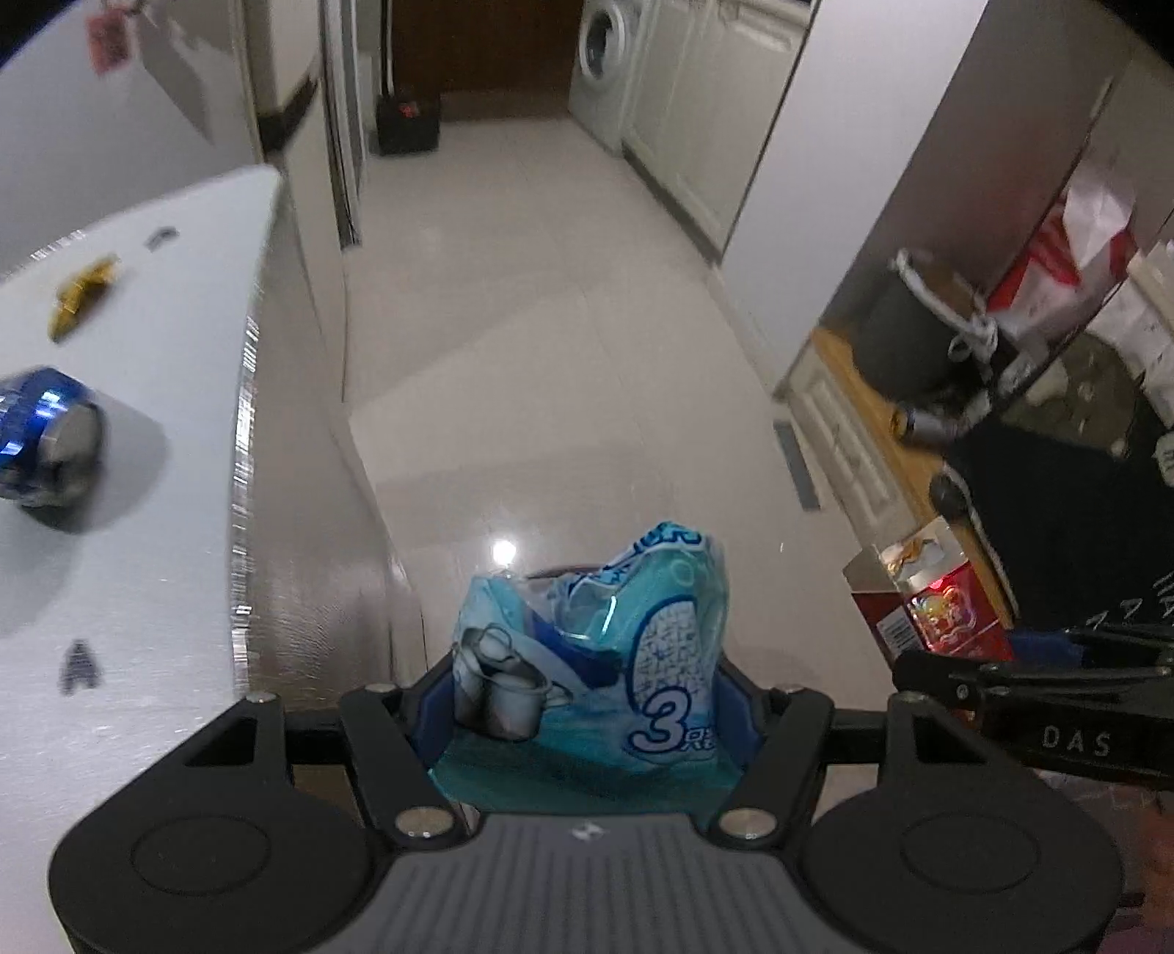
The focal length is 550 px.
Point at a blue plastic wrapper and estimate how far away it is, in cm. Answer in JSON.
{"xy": [596, 667], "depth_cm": 10.9}
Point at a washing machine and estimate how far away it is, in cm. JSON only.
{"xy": [605, 87], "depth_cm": 165.4}
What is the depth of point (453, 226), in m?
1.477
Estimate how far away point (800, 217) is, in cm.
103.5
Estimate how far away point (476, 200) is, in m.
1.566
